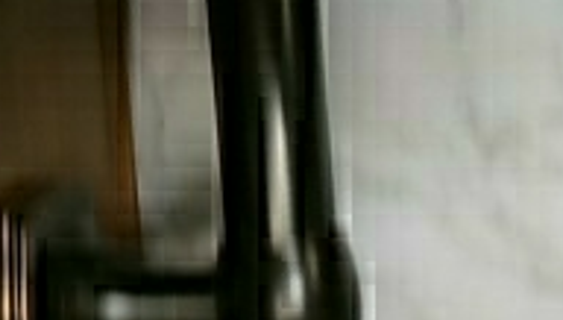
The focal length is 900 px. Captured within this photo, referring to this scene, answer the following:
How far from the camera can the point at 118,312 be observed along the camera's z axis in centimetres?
17.2

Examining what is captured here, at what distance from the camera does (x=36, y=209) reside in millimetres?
168

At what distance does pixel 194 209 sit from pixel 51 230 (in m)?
0.086

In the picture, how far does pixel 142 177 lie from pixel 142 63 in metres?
0.033

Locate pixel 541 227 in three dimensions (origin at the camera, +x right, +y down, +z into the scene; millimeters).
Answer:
(67, 17, 248)

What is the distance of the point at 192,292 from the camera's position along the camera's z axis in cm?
17.5

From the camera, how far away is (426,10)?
0.802ft

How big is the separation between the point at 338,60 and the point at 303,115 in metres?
0.083

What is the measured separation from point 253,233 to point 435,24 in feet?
0.329

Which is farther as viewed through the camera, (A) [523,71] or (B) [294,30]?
(A) [523,71]

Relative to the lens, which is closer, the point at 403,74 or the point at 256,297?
the point at 256,297

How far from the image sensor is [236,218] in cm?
17.2

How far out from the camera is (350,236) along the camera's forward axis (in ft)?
0.835

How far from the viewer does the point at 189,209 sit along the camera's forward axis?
0.841 ft

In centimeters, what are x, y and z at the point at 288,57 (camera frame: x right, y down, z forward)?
(0.1, -1.9, 16.7)

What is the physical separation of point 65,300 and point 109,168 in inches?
2.70

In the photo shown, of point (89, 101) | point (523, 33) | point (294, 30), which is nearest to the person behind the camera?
point (294, 30)

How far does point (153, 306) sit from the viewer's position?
174mm

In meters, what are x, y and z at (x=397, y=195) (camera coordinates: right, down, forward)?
(0.031, 0.009, 0.251)

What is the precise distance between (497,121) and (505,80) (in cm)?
1.1

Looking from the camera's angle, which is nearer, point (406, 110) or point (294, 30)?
point (294, 30)

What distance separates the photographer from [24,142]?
173 mm

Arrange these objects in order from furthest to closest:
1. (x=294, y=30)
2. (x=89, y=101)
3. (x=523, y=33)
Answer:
(x=523, y=33)
(x=89, y=101)
(x=294, y=30)
